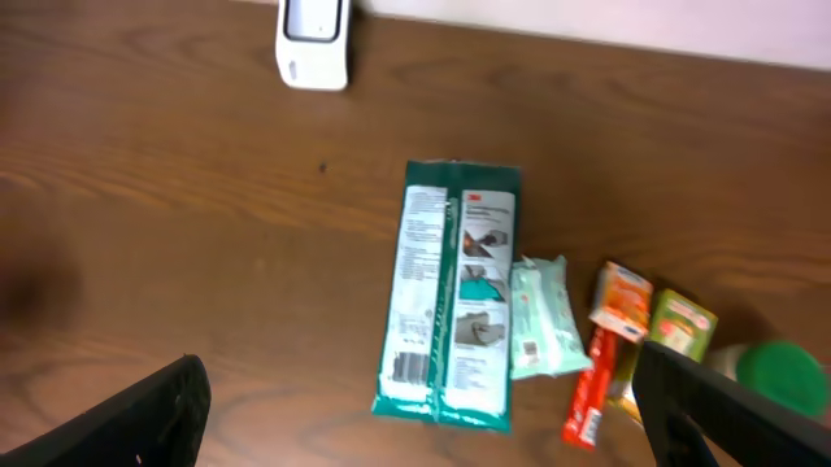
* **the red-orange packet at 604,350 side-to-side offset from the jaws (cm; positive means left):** -20
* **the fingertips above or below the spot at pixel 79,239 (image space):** below
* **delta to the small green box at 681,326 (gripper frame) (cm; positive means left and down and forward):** -28, 20, 28
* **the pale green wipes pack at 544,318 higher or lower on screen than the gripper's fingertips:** higher
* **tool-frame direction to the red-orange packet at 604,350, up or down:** down
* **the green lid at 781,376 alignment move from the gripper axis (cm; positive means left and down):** -32, 20
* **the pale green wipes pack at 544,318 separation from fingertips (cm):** 39
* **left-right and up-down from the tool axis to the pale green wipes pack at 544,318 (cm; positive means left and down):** -14, 20
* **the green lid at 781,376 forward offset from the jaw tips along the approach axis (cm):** 21
